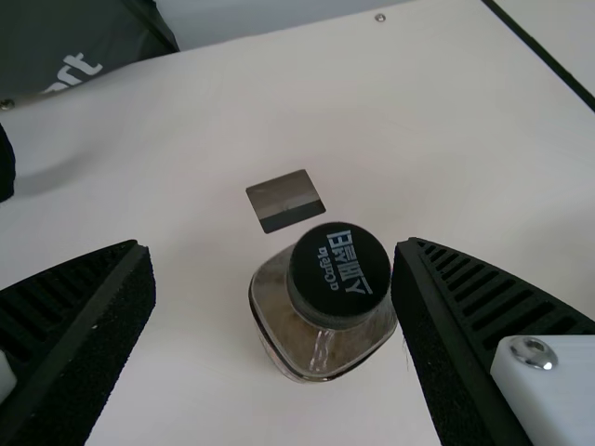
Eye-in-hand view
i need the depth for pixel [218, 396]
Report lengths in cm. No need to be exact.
About 26 cm from the camera.
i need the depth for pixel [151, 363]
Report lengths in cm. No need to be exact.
About 27 cm from the camera.
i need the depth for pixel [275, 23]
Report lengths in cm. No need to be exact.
About 65 cm from the camera.
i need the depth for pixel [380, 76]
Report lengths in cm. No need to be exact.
About 42 cm from the camera.
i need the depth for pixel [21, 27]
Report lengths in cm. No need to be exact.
About 27 cm from the camera.
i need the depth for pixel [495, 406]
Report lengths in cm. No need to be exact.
About 6 cm from the camera.
